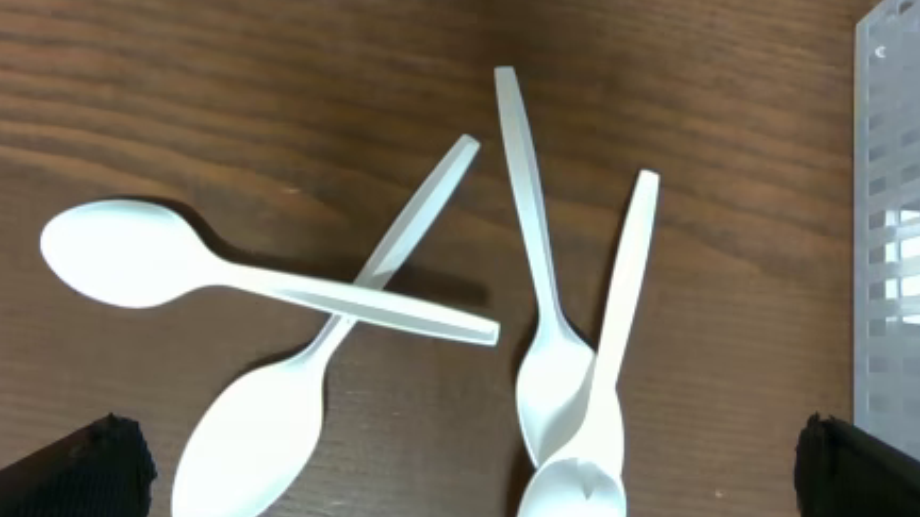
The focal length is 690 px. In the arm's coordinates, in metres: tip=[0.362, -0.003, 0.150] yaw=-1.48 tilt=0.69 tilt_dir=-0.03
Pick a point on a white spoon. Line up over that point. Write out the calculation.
White spoon: at (254, 437)
Spot straight below the gripper: (418, 403)
Offset right in the picture ≈ -0.055 m
Offset up in the picture ≈ -0.011 m
Picture right, in the arm's axes = (cos(yaw), sin(yaw)) = (cos(-1.48), sin(-1.48)) = (0.091, -0.996)
Picture up, in the arm's axes = (-sin(yaw), cos(yaw)) = (0.996, 0.091)
Move = offset right * picture right + offset up * picture up = -0.055 * (0.091, -0.996) + (-0.011) * (0.996, 0.091) = (-0.016, 0.054) m
Target = tip + move = (0.362, -0.003) + (-0.016, 0.054) = (0.346, 0.051) m
Distance to move = sqrt((-0.016)^2 + 0.054^2) = 0.056 m
Lined up to begin with (within 0.02 m)? 0.056 >= 0.02, so no
